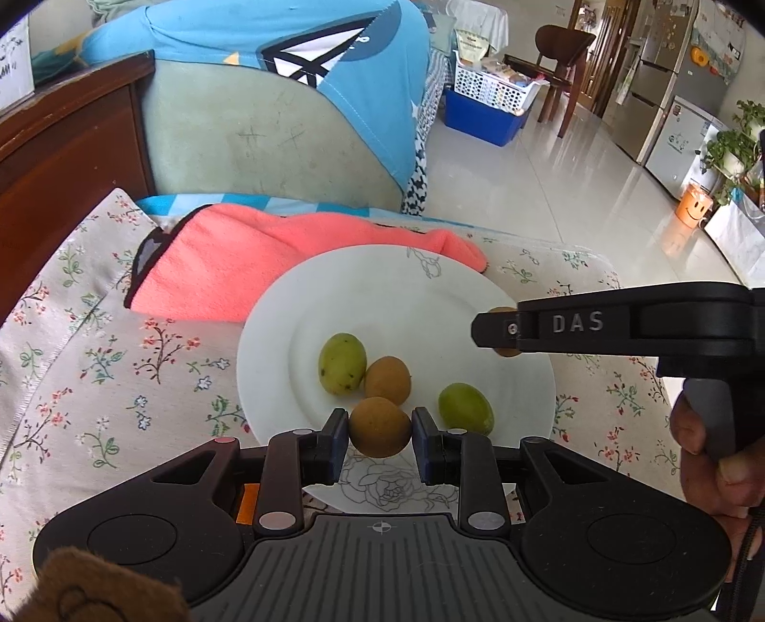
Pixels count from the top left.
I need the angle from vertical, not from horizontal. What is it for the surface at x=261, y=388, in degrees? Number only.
77
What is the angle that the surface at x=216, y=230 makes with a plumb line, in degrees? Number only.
78
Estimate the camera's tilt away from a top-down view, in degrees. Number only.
43
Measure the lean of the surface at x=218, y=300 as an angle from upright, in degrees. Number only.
61
